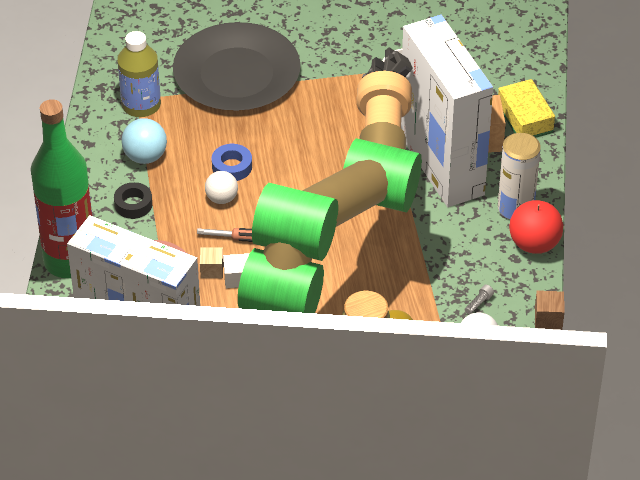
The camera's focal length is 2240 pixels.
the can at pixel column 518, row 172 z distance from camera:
10.3 ft
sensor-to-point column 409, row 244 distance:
10.5 ft
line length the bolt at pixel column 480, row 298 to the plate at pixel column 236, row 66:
1.9 ft
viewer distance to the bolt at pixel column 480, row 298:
10.2 ft
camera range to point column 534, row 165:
10.3 ft
